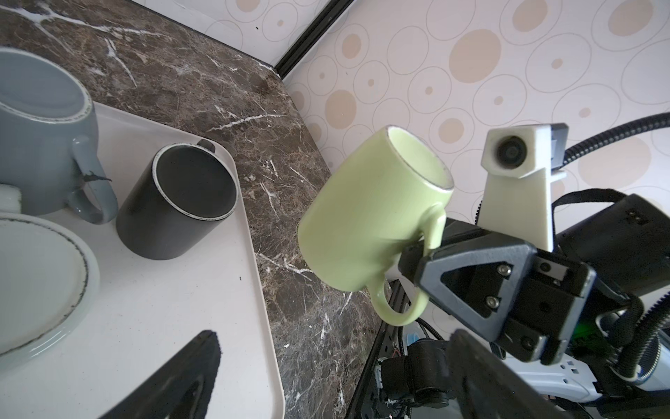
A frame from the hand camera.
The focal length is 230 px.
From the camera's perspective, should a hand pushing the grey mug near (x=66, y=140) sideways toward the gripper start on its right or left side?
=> left
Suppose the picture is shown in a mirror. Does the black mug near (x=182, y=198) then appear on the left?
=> no
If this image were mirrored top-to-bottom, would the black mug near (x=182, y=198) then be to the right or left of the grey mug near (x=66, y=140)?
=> right
